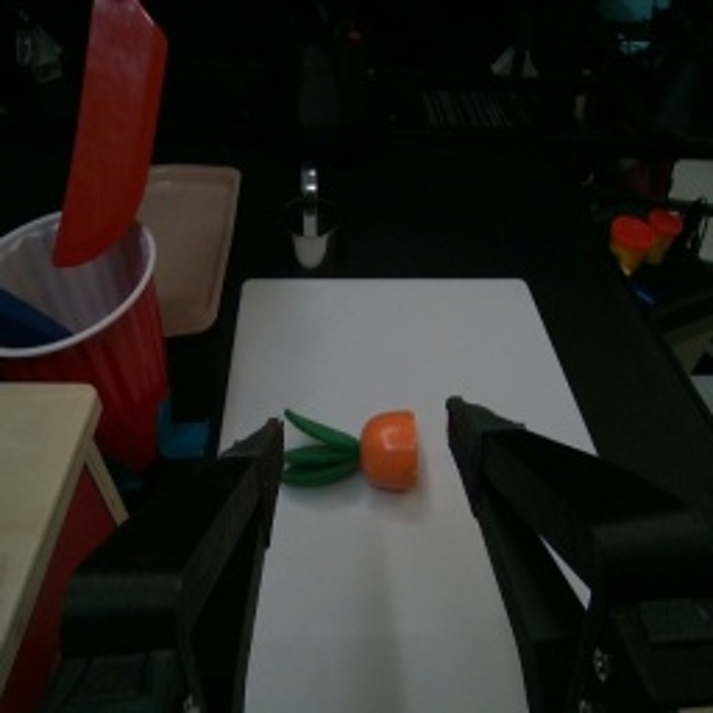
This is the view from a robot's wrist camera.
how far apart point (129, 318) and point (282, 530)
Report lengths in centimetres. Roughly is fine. Straight line: 13 centimeters.
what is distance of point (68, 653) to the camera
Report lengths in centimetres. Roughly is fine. Somewhere near 7 centimeters.
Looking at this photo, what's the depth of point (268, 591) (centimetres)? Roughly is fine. It's 26 centimeters away.
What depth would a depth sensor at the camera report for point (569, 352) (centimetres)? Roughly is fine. 37 centimeters.
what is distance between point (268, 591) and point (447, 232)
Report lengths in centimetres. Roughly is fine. Approximately 32 centimeters.
